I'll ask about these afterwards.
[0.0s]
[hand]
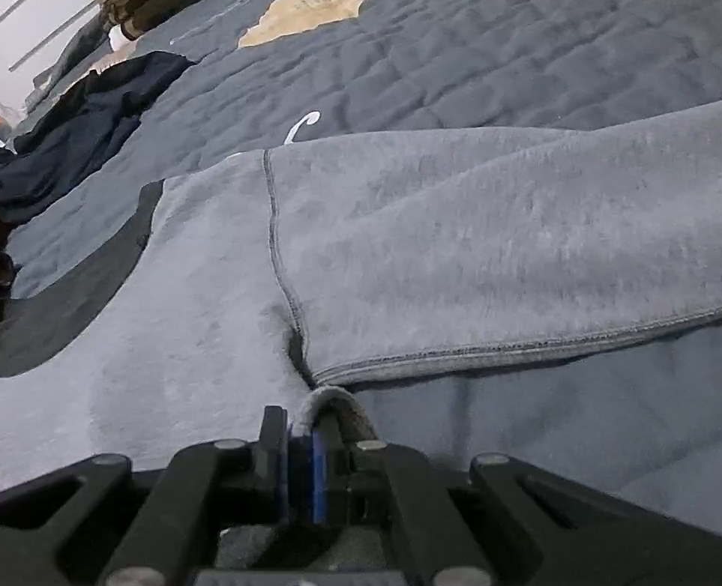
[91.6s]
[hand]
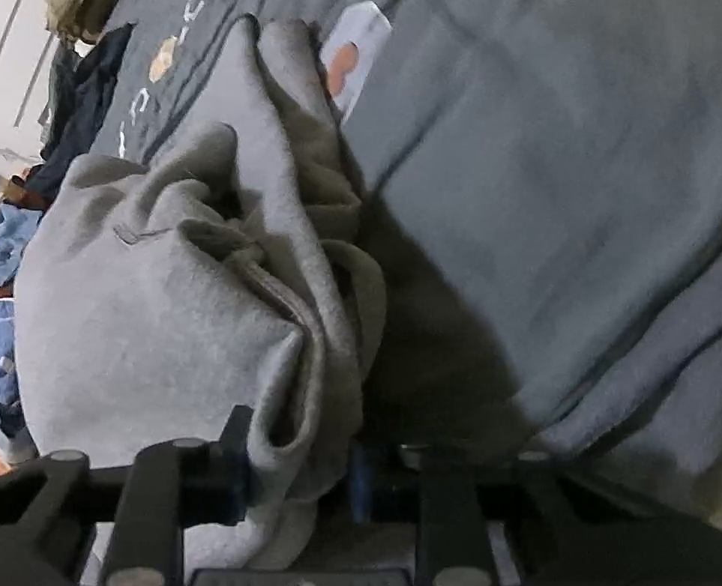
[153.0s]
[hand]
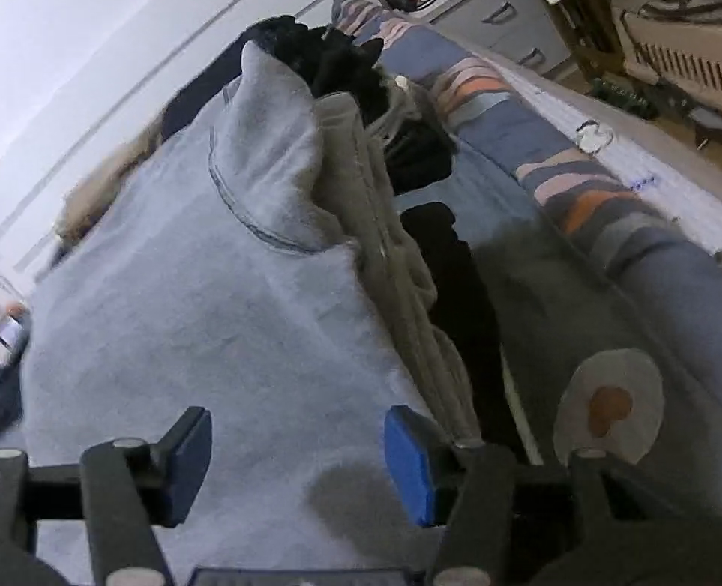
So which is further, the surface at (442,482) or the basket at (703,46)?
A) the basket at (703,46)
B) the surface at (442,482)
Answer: A
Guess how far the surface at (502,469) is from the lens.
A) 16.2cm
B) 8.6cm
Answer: B
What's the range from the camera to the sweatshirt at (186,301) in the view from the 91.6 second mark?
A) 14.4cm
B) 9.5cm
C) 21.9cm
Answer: A
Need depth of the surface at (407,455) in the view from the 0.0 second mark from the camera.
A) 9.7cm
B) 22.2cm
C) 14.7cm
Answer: A
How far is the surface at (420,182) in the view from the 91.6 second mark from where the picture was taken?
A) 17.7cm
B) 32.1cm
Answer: A
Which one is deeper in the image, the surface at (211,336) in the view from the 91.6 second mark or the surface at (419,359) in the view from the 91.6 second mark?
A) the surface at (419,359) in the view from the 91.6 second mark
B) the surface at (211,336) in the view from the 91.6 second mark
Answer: A
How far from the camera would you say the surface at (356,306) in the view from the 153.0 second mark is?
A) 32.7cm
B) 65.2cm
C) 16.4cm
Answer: C
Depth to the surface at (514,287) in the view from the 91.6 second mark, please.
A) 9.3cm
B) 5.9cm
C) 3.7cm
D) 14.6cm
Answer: D
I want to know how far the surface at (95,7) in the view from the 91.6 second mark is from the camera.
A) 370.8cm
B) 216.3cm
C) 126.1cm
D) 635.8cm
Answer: C
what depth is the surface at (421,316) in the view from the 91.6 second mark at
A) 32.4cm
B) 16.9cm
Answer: B
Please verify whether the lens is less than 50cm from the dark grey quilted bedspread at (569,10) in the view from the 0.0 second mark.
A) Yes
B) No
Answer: A
